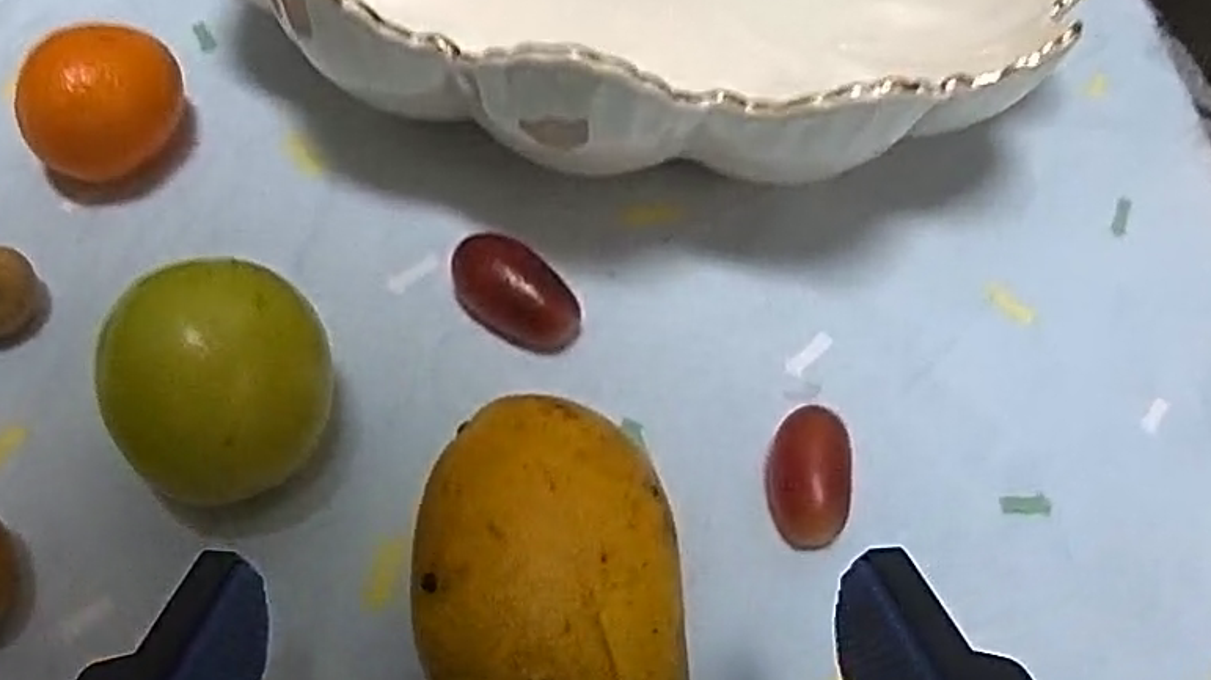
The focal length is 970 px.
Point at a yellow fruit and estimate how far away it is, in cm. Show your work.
Pixel: (548, 580)
Edges: (412, 603), (680, 589)
Apparent size = √((680 − 412)² + (603 − 589)²) = 268 px
True size ≈ 4.7 cm
Distance = focal length × true size / apparent size = 970 × 4.7 / 268 = 17.0 cm
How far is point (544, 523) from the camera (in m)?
0.163
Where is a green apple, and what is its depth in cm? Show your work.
Pixel: (217, 374)
Edges: (213, 259), (213, 504)
Apparent size = 504 − 259 = 245 px
True size ≈ 4.6 cm
Distance = focal length × true size / apparent size = 970 × 4.6 / 245 = 18.2 cm
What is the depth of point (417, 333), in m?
0.224
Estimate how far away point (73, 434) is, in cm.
20.0
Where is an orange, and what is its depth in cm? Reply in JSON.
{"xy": [104, 90], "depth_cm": 22.2}
